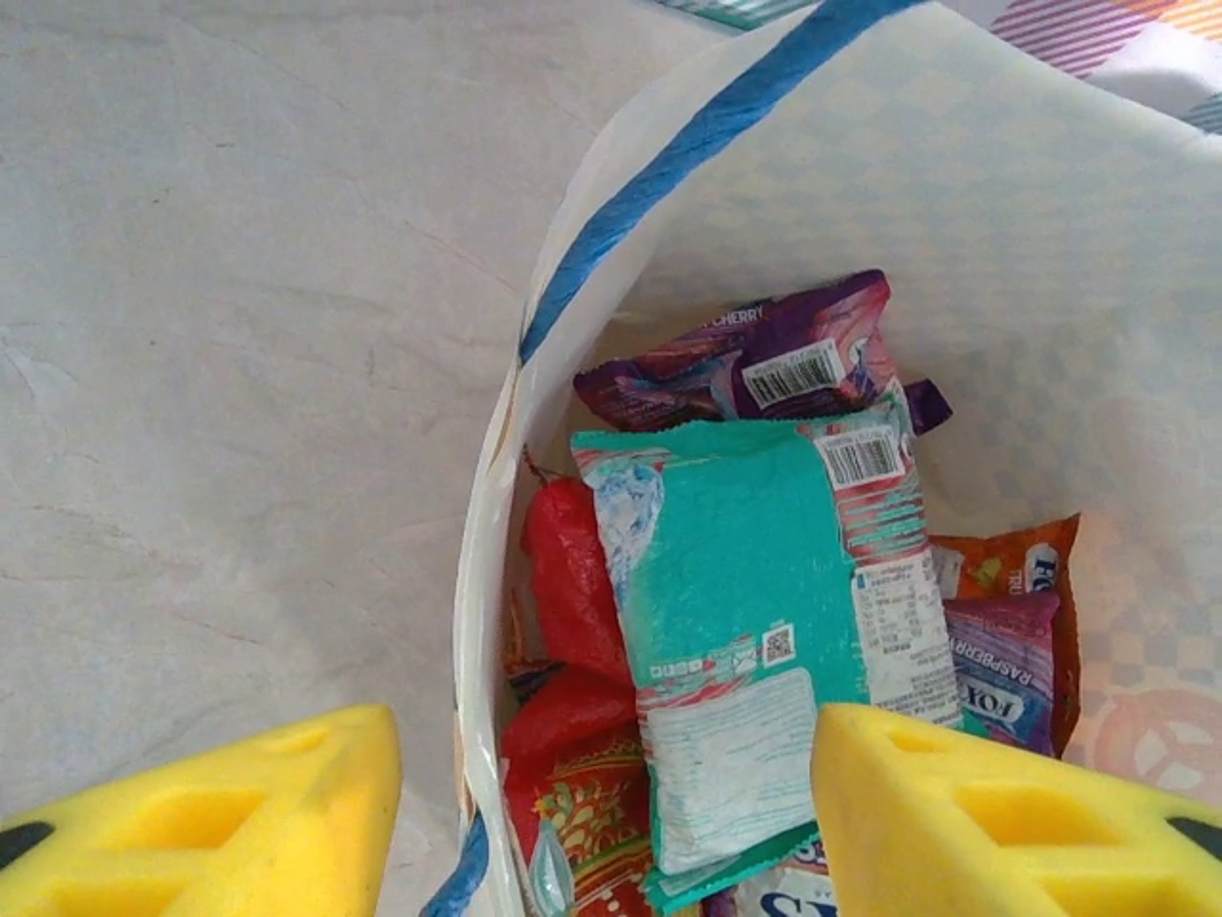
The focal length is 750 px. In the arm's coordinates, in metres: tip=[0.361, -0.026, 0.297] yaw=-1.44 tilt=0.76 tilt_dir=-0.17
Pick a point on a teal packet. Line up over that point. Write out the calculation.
Teal packet: at (745, 554)
Going straight down, the gripper lands at: (443, 686)
Offset right in the image ≈ 0.078 m
Offset up in the image ≈ 0.041 m
Image right, in the arm's axes = (cos(yaw), sin(yaw)) = (cos(-1.44), sin(-1.44)) = (0.130, -0.991)
Image up, in the arm's axes = (-sin(yaw), cos(yaw)) = (0.991, 0.130)
Move = offset right * image right + offset up * image up = 0.078 * (0.130, -0.991) + 0.041 * (0.991, 0.130) = (0.051, -0.072) m
New position = tip + move = (0.361, -0.026) + (0.051, -0.072) = (0.412, -0.098) m
Distance to move = sqrt(0.051^2 + (-0.072)^2) = 0.088 m
Already lined up (within 0.02 m)? 0.088 >= 0.02, so no
